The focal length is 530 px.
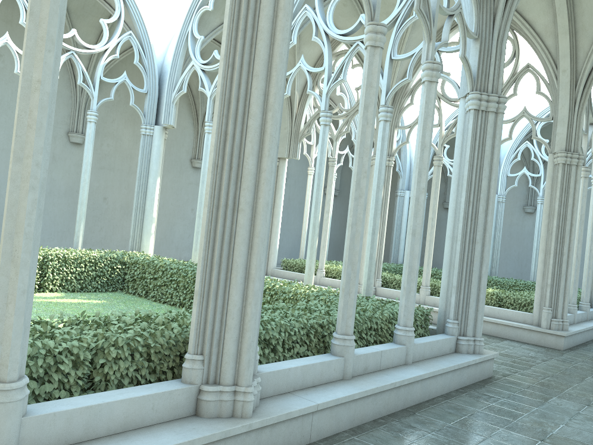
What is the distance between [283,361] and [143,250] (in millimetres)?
8896

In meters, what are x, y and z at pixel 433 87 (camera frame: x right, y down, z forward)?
(1.68, -1.65, 6.48)

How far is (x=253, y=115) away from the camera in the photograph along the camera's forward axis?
13.4 feet

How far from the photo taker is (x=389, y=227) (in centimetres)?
2850

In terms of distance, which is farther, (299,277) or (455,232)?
(299,277)

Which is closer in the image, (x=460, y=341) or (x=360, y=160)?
(x=360, y=160)

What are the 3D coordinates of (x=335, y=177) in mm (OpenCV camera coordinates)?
(1402, -1604, 18975)

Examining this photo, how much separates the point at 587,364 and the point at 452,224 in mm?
4210

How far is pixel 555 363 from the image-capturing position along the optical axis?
9.23 m

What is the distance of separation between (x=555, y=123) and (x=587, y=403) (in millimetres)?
6563

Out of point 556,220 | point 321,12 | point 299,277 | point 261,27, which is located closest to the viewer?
point 261,27

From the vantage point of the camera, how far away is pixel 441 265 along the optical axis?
86.5 ft

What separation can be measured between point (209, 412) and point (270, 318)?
63.8 inches

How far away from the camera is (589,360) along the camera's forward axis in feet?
32.3

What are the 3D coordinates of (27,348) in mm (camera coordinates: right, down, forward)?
(-1576, 740, 3097)

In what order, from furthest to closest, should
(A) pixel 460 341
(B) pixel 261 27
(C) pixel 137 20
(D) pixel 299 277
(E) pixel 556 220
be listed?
(D) pixel 299 277, (C) pixel 137 20, (E) pixel 556 220, (A) pixel 460 341, (B) pixel 261 27

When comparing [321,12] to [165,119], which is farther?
[165,119]

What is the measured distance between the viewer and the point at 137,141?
17659 mm

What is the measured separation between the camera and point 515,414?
6019 millimetres

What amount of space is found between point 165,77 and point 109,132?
4496 mm

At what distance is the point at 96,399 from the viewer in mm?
3447

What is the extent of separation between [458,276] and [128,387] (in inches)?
202

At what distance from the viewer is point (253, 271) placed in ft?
13.3
